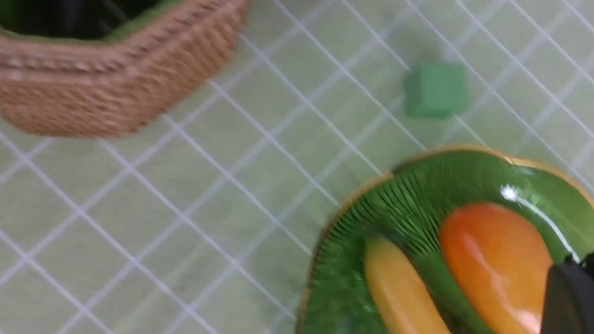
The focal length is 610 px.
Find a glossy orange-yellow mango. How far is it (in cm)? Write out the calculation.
Location: (494, 248)
Edges: (467, 297), (546, 247)
Span in pixels = sqrt((546 - 467)^2 + (297 - 247)^2) = 93 px
True span: about 5.8 cm
Depth = focal length * true span / span in pixels = 610 * 5.8 / 93 = 38.0 cm
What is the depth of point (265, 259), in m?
0.405
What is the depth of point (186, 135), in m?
0.410
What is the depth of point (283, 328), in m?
0.398
